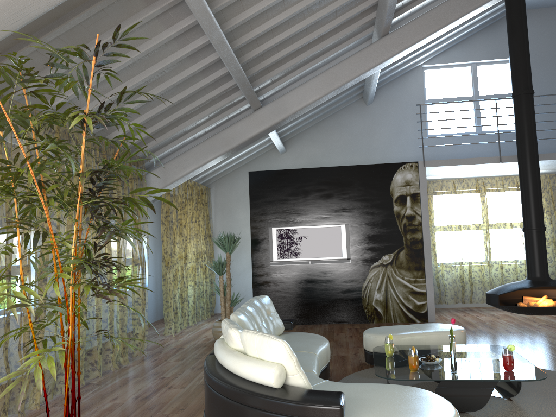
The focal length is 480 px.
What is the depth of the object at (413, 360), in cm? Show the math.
Endpoints: (412, 346), (414, 371)
Real size ~ 19.4 cm
Apparent size = sqrt((414 - 412)**2 + (371 - 346)**2) = 25 px
Distance = focal length * real size / apparent size = 480 * 19.4 / 25 = 372.5 cm
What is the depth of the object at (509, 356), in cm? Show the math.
Endpoints: (509, 344), (507, 371)
Real size ~ 19.6 cm
Apparent size = sqrt((509 - 507)**2 + (371 - 344)**2) = 27 px
Distance = focal length * real size / apparent size = 480 * 19.6 / 27 = 348.4 cm
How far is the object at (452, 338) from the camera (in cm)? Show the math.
Endpoints: (453, 318), (453, 357)
Real size ~ 32.7 cm
Apparent size = 357 - 318 = 39 px
Distance = focal length * real size / apparent size = 480 * 32.7 / 39 = 402.5 cm
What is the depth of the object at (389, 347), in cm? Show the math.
Endpoints: (389, 334), (390, 356)
Real size ~ 18.9 cm
Apparent size = sqrt((390 - 389)**2 + (356 - 334)**2) = 22 px
Distance = focal length * real size / apparent size = 480 * 18.9 / 22 = 412.4 cm
